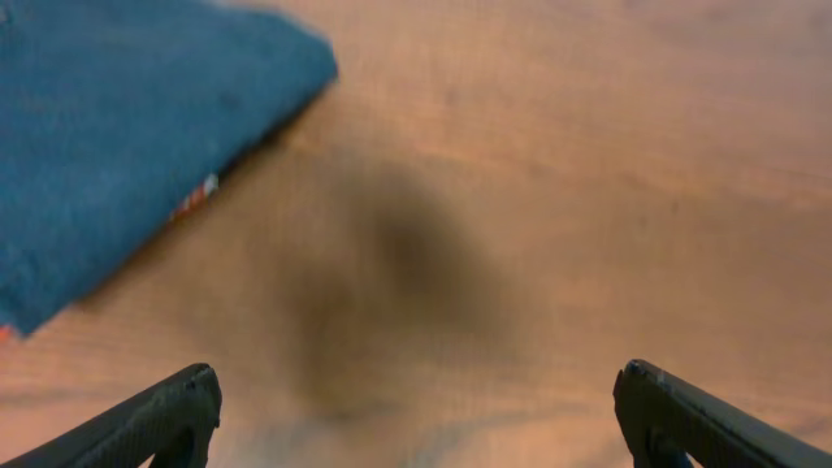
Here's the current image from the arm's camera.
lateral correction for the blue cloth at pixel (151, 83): 16.0 centimetres to the left
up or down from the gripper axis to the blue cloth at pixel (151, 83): up
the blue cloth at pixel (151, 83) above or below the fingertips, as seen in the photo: above
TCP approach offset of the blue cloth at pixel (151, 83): 19.3 centimetres
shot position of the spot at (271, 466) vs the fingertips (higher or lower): lower
